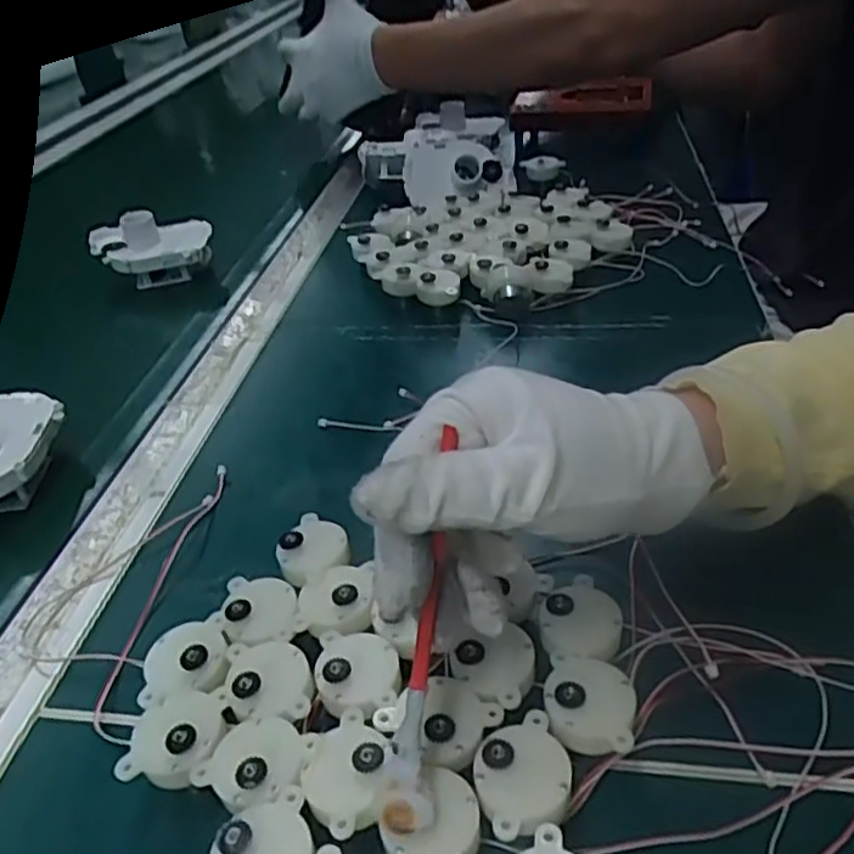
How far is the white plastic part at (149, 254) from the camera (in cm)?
64.9
